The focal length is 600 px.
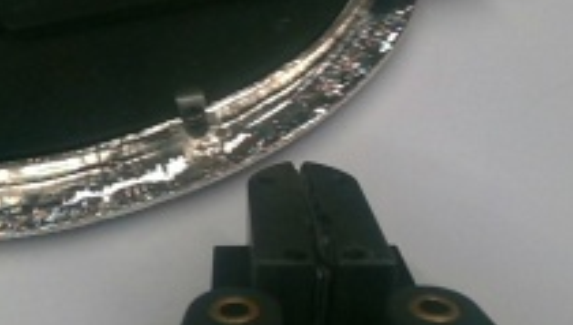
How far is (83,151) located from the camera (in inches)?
4.85

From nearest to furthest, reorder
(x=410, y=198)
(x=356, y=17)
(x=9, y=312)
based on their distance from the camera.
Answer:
1. (x=9, y=312)
2. (x=410, y=198)
3. (x=356, y=17)

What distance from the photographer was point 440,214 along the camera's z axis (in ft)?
0.430

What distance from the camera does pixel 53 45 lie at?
140 mm

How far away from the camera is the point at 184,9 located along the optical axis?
149 millimetres

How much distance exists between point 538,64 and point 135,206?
0.110 meters

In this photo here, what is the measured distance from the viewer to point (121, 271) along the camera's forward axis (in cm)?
11.6

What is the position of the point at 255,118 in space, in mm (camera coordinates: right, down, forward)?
(-7, -10, 134)

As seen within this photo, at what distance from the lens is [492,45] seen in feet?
0.531

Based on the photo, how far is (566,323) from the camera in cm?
12.0

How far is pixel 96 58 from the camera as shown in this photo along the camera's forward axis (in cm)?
13.8

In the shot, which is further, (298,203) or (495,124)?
(495,124)

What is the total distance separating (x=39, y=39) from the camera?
0.141 metres

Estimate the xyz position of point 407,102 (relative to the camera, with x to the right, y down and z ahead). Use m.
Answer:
(0.029, -0.015, 0.148)

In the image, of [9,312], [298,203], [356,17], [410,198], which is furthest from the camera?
[356,17]

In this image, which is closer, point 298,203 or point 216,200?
point 298,203

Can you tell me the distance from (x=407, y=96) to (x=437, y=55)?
0.057 feet

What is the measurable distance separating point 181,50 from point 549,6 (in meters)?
0.105

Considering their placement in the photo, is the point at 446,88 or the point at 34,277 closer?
the point at 34,277

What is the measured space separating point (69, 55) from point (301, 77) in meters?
0.055

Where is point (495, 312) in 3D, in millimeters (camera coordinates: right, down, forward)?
(41, 30, 120)

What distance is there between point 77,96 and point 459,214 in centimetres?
8.9

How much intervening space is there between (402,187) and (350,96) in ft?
0.082
